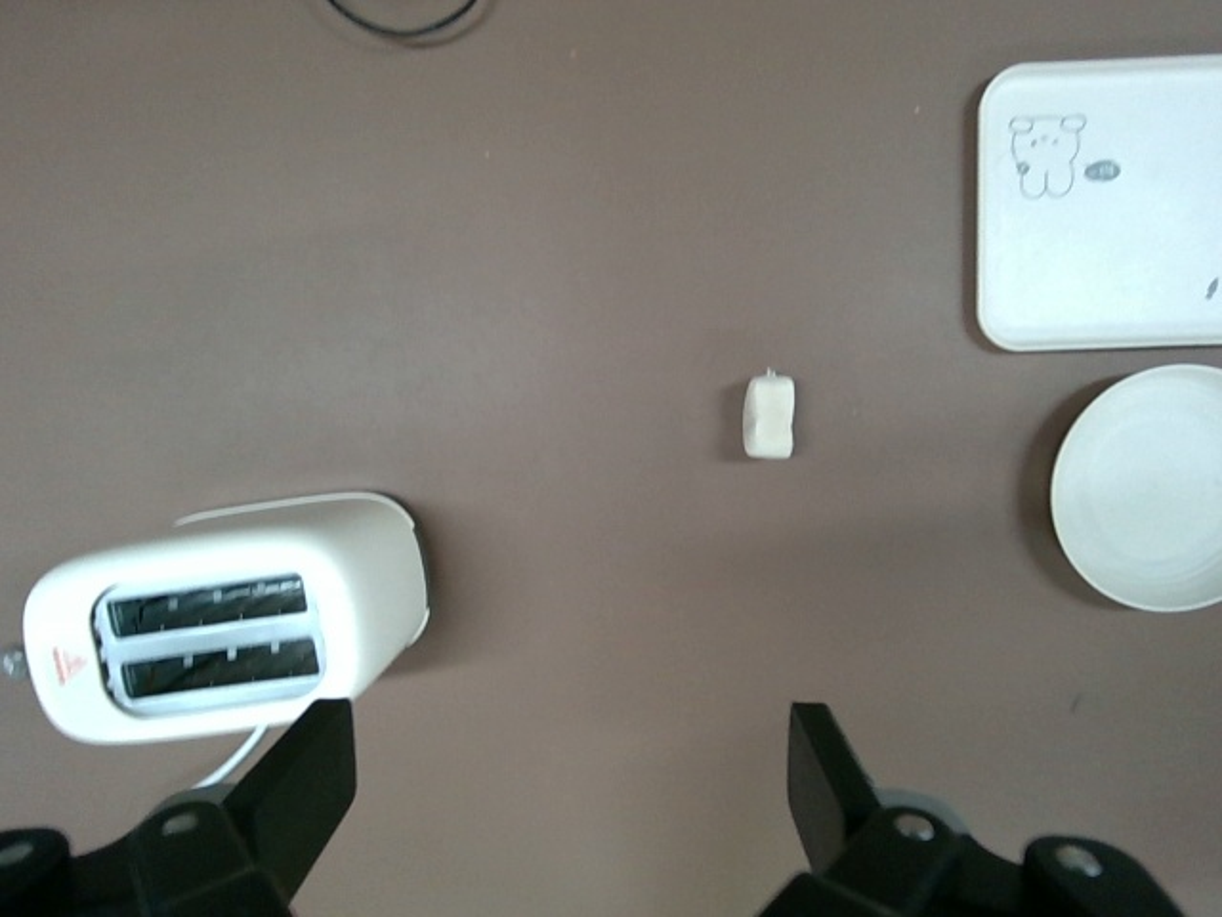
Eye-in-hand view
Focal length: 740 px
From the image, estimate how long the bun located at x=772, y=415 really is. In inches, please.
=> 2.7 in.
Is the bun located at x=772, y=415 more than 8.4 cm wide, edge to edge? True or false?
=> False.
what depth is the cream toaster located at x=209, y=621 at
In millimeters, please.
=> 495 mm.
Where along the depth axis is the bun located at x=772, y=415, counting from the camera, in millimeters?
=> 569 mm.
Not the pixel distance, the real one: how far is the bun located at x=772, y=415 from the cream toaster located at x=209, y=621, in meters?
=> 0.426 m.
